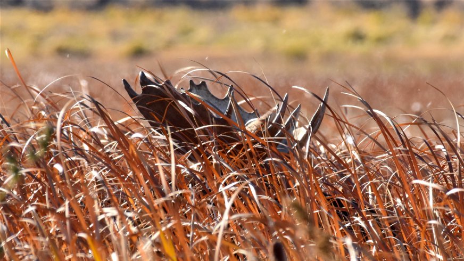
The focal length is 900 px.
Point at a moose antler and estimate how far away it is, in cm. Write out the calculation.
Location: (216, 113)
Opposite edges: (130, 97), (315, 131)
Size in pixels = √((315 − 130)² + (131 − 97)²) = 188 px
Physical size ≈ 75.9 cm
Distance from the camera = focal length × physical size / size in pixels = 900 × 75.9 / 188 = 363.4 cm
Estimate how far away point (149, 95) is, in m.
3.557
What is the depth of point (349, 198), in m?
3.423
